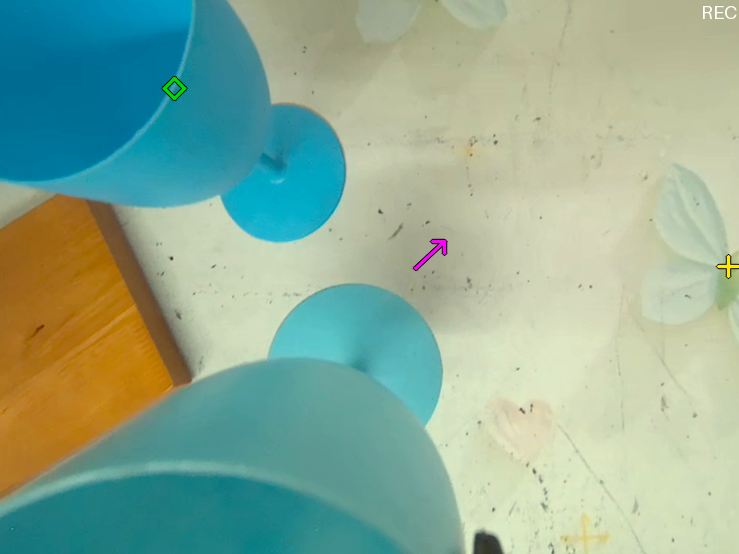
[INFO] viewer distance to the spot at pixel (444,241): 29.5 centimetres.
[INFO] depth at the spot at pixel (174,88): 14.7 centimetres.
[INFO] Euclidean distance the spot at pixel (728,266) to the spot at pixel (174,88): 27.4 centimetres.
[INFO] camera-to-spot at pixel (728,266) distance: 25.8 centimetres.
